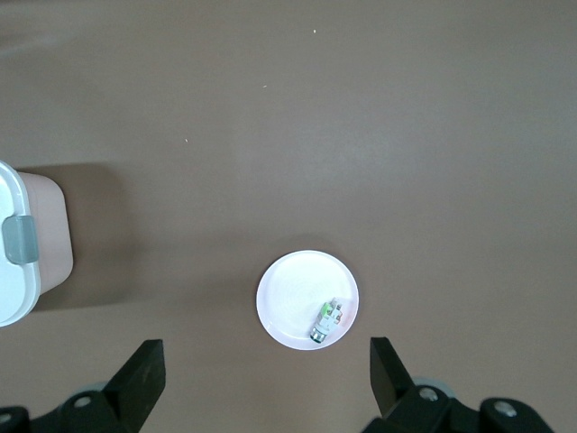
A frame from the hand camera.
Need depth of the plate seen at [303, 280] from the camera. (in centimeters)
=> 63.5 centimeters
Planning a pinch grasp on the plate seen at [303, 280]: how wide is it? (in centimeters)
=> 18.5 centimeters
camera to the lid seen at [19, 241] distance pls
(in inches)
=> 18.3 inches
